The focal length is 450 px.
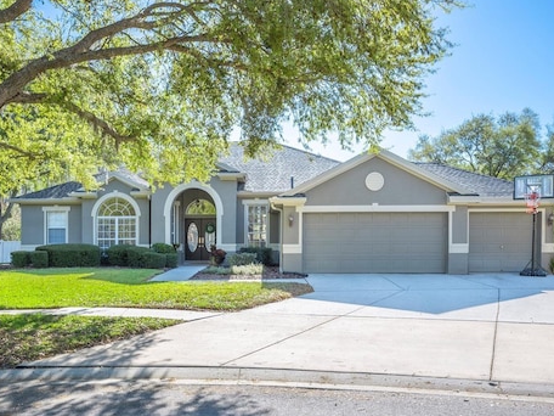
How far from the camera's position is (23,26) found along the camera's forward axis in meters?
9.95

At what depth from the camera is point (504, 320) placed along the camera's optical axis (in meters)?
8.40

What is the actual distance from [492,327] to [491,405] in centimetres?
355

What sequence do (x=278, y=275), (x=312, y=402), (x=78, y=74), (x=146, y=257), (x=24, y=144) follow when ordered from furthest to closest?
1. (x=146, y=257)
2. (x=278, y=275)
3. (x=24, y=144)
4. (x=78, y=74)
5. (x=312, y=402)

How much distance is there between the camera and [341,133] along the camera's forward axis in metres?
9.30

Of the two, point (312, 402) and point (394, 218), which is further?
point (394, 218)

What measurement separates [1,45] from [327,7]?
716cm

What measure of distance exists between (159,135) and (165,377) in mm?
6534

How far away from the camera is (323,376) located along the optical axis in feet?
17.5

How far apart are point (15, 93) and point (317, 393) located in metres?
7.02

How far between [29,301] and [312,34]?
8577mm

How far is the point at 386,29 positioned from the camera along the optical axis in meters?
7.27

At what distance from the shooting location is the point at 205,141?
10912 mm

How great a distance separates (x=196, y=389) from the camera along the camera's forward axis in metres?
4.93

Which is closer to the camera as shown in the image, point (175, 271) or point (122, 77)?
point (122, 77)

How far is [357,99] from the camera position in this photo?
8586 millimetres

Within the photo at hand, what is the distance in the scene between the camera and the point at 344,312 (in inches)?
358

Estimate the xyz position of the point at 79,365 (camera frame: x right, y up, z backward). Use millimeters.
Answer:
(-2522, -2008, -5541)

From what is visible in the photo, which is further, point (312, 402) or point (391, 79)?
point (391, 79)

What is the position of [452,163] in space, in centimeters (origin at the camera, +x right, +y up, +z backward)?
(1356, 340, -3574)

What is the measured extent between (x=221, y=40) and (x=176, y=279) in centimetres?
897

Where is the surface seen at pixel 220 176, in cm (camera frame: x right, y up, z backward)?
(-247, 133, -1950)

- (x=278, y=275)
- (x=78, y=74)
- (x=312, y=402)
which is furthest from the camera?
(x=278, y=275)
